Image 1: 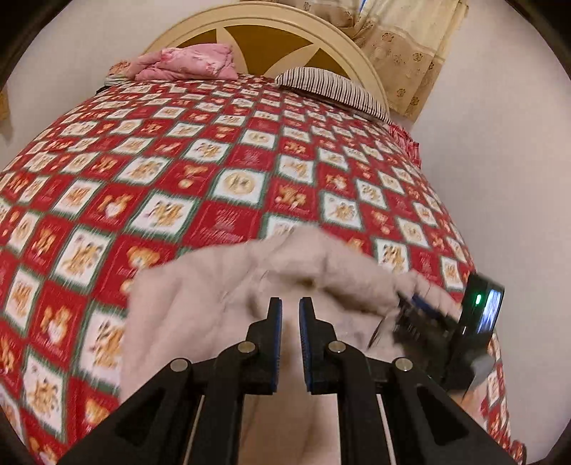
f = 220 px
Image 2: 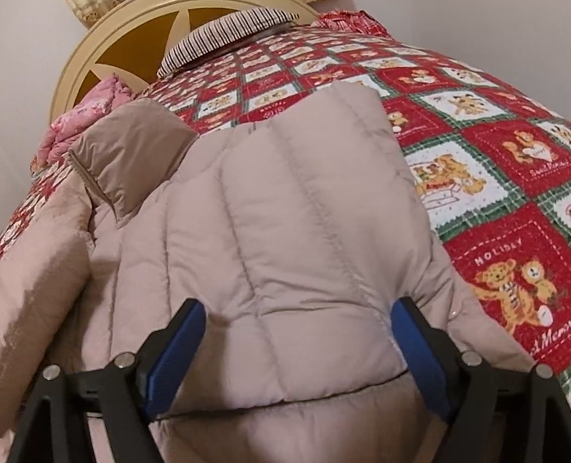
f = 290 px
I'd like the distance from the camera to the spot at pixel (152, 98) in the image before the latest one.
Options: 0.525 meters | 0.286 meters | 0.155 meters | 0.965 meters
0.525 meters

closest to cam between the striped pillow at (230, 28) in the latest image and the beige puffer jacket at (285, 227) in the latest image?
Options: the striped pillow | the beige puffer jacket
the beige puffer jacket

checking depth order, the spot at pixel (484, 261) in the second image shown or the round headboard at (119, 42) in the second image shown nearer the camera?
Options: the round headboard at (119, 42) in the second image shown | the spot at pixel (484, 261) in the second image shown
the spot at pixel (484, 261) in the second image shown

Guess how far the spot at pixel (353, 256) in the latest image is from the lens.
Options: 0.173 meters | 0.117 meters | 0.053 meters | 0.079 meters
0.117 meters

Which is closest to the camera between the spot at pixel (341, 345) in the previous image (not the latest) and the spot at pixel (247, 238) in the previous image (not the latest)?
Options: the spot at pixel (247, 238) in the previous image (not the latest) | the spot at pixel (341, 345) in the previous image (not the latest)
the spot at pixel (341, 345) in the previous image (not the latest)

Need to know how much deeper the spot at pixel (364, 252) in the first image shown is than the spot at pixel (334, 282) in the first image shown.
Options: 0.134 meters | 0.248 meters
0.134 meters

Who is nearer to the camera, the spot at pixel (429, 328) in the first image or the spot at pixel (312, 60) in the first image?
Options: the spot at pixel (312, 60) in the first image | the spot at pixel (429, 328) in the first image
the spot at pixel (429, 328) in the first image

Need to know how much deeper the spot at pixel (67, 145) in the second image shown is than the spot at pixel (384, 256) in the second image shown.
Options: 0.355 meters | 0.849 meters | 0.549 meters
0.849 meters

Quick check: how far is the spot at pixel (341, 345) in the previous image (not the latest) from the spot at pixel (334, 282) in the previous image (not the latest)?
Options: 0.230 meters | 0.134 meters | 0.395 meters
0.134 meters

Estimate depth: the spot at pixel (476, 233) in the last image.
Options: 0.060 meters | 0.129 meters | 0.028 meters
0.129 meters

